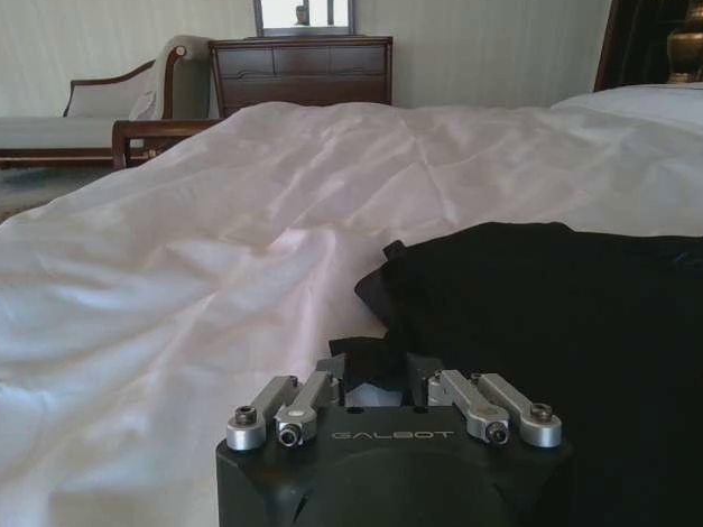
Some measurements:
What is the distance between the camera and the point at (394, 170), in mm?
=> 648
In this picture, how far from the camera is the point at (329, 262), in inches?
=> 13.7
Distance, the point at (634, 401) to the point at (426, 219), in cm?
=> 28.3
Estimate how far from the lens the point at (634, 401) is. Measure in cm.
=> 23.0
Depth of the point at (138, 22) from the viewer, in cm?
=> 307.2
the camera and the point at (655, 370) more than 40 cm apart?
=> No
